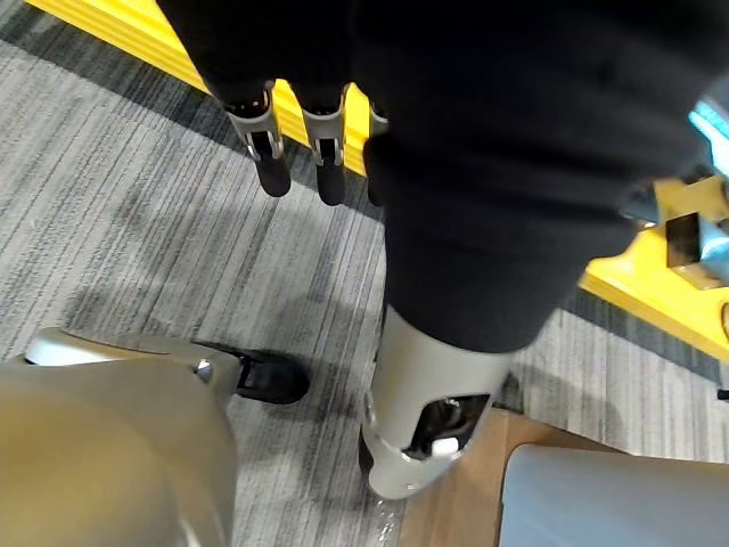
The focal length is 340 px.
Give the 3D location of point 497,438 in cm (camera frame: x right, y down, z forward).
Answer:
(20.2, 25.7, 56.9)

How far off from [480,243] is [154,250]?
0.620 metres

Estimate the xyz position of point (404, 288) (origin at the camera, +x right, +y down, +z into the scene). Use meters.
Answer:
(0.006, 0.001, 0.067)

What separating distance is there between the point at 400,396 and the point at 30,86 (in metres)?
0.783

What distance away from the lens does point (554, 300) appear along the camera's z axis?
6.2 centimetres

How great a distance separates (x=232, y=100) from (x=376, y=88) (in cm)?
7.7

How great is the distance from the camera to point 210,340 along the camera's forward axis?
1.810 feet

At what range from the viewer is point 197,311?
1.818 ft

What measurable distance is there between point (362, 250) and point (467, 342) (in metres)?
0.609

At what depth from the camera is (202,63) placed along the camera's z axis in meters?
0.084

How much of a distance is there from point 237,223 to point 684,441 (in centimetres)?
118.7

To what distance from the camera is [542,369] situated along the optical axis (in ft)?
2.423

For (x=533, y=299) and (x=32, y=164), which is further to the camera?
(x=32, y=164)

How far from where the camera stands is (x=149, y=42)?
0.396 metres

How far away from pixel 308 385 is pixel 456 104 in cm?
58.6

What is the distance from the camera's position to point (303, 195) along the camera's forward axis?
646mm

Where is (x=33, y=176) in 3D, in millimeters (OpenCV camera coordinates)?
(-514, -160, 516)

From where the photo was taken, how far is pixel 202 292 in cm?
56.0

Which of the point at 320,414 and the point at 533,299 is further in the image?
the point at 320,414

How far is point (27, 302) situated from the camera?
486mm

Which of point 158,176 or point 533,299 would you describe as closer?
point 533,299
